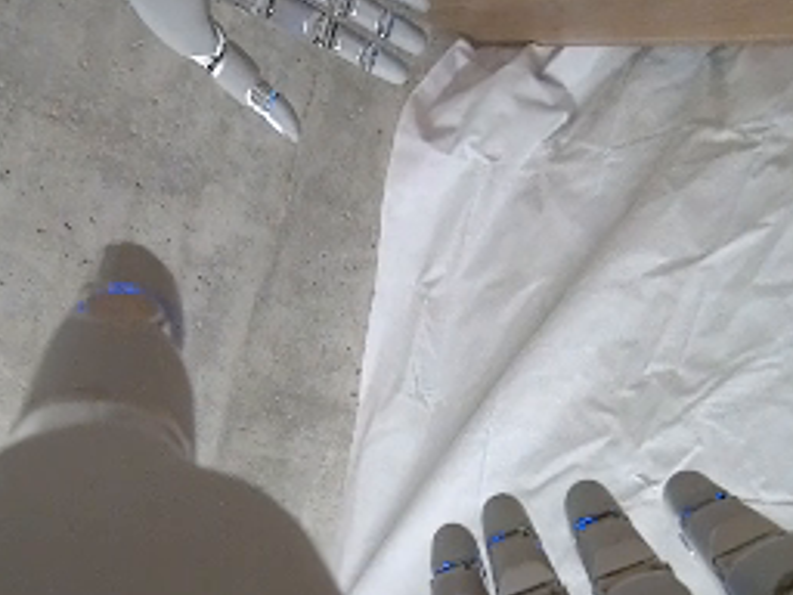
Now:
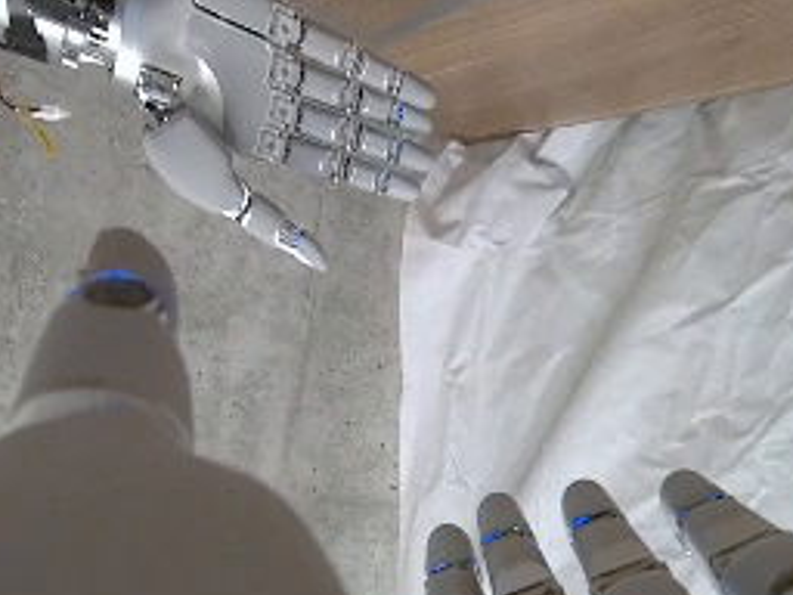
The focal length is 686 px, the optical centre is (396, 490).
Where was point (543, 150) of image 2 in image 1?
[550, 67]
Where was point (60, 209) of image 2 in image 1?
[33, 32]
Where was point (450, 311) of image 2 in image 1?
[433, 221]
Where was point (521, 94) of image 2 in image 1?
[536, 1]
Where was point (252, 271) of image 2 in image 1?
[234, 140]
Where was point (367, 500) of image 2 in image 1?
[325, 401]
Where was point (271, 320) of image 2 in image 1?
[248, 197]
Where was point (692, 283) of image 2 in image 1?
[669, 233]
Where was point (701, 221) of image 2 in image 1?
[690, 171]
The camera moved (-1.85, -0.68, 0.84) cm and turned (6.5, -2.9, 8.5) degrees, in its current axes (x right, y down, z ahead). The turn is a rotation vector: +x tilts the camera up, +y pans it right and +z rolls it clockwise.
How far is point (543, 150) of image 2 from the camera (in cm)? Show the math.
Same point in image 1: (550, 67)
Lens distortion: small, but non-square pixels can throw off triangulation
Depth by eye ≈ 85.9 cm
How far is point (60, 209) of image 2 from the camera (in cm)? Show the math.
Same point in image 1: (33, 32)
Lens distortion: small, but non-square pixels can throw off triangulation
Depth by eye ≈ 78.9 cm
